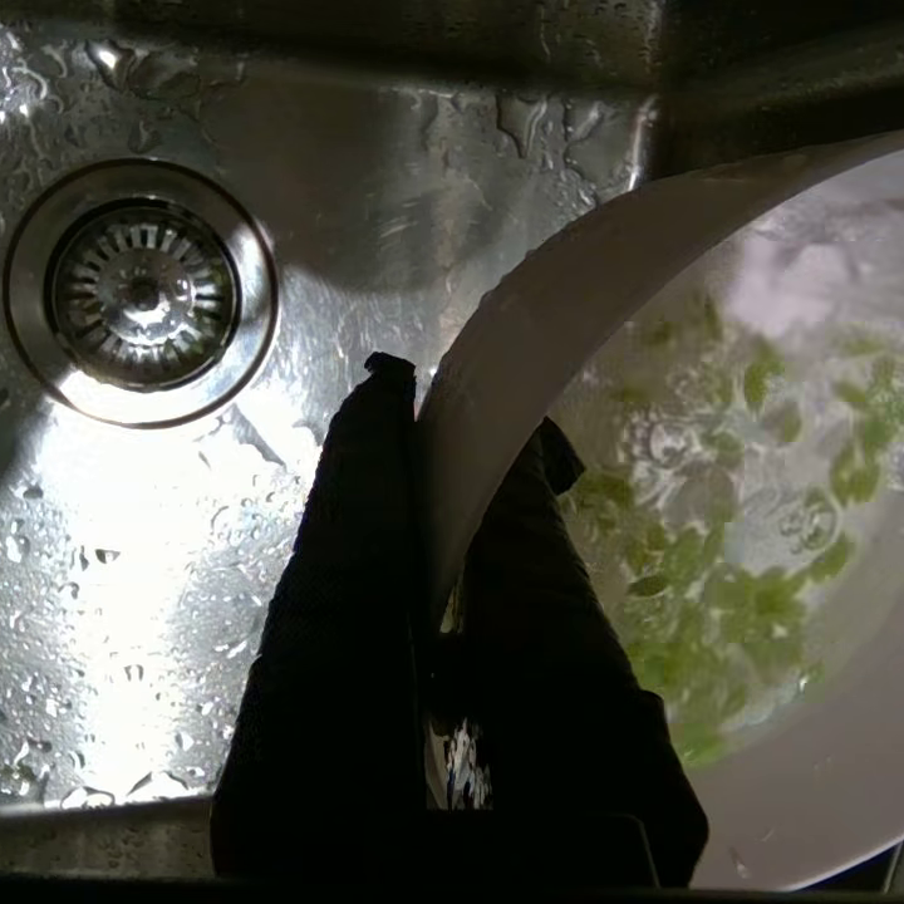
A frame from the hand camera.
Prompt: Tell me how wide the round drain seen at (138, 286) is. [millimeters] A rough figure will do. Answer in JSON.
Response: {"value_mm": 121}

